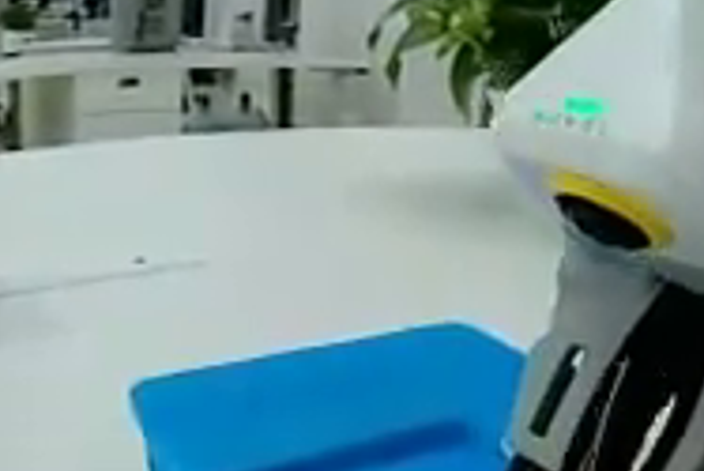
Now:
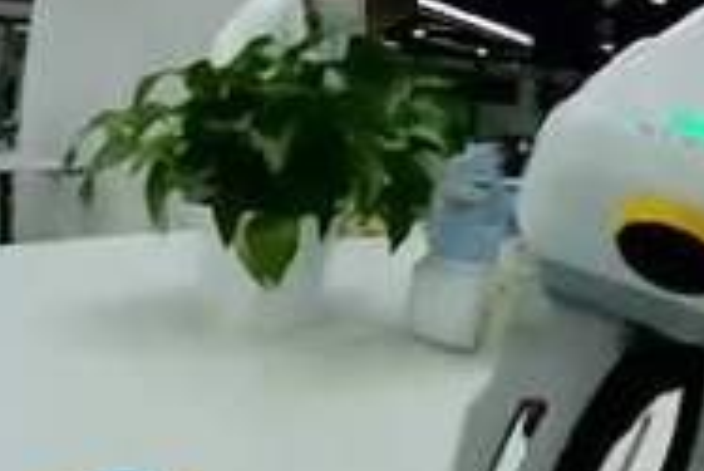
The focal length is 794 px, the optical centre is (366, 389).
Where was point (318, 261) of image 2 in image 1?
hidden
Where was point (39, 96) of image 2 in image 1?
out of view
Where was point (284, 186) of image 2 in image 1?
hidden
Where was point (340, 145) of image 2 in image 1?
hidden
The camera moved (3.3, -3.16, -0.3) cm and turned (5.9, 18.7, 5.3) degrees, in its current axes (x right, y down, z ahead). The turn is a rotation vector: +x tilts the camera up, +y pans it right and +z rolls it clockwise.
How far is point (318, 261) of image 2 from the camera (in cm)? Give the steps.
Same point in image 1: hidden, so can't triangulate
Depth ~ 82.0 cm
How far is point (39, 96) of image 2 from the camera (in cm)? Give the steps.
Same point in image 1: out of view, so can't triangulate
Depth ~ 310.8 cm
